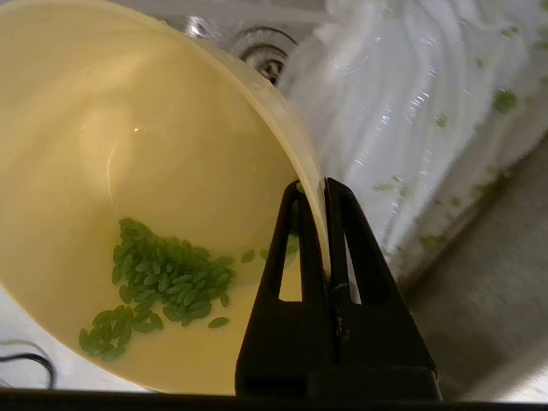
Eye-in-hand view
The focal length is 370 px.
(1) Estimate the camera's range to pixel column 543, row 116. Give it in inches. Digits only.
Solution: 11.9
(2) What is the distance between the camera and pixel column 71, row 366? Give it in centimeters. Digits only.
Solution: 39.9
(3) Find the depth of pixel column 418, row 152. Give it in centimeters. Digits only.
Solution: 35.2
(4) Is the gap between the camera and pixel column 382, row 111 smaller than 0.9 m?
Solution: yes
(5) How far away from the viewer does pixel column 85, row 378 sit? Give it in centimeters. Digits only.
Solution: 40.1
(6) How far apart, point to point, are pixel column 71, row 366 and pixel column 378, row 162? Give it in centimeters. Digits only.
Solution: 39.0
